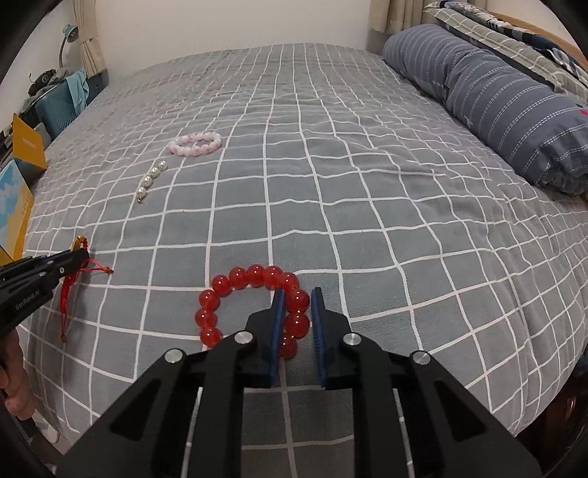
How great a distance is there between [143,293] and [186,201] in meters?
0.10

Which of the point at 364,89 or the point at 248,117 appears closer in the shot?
the point at 248,117

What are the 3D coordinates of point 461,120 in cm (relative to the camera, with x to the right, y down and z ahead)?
(43.1, -32.1, 43.3)

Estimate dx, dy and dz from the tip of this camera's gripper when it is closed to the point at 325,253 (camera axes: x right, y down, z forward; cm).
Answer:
(1.7, -2.6, 4.2)

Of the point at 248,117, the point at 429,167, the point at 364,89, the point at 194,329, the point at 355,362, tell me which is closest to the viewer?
the point at 355,362

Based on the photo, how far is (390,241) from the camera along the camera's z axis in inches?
7.13

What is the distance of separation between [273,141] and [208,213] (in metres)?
0.14

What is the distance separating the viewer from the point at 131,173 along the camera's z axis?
22.7 cm

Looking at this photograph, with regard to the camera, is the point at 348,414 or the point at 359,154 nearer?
the point at 348,414

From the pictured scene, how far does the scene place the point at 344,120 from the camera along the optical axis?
336mm

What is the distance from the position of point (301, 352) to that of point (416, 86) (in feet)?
2.99

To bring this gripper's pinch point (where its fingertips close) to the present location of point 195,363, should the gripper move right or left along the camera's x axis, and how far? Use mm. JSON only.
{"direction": "left", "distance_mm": 37}

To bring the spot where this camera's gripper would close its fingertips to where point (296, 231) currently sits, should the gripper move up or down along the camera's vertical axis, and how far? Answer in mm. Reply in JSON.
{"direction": "up", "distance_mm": 43}

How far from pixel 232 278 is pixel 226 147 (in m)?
0.18

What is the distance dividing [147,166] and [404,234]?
312 millimetres

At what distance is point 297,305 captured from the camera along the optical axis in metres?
0.13

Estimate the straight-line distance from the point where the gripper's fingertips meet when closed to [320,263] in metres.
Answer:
0.04

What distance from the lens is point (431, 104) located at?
1.651 feet

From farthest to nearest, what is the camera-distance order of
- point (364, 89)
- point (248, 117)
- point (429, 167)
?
point (364, 89) > point (248, 117) > point (429, 167)

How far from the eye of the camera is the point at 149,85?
0.61m

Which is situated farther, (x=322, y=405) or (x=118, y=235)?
(x=118, y=235)

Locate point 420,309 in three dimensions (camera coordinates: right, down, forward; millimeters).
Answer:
(88, 51, 145)

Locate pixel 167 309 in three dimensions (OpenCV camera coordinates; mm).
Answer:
(-96, 50, 136)

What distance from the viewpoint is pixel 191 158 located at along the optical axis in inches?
9.45

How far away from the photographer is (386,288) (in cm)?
15.5

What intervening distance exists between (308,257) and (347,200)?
0.07 meters

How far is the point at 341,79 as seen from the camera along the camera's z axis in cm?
56.6
